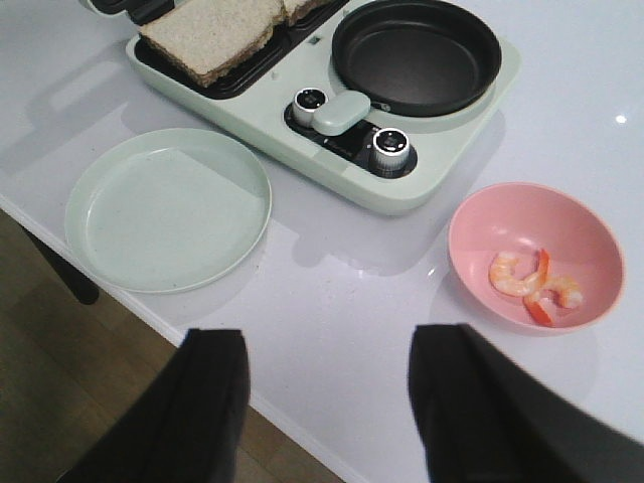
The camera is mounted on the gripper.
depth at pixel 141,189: 18.9 inches
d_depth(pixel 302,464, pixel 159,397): 38.4 inches
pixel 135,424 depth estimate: 3.4 inches
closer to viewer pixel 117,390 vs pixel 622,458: Pixel 622,458
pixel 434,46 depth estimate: 20.7 inches
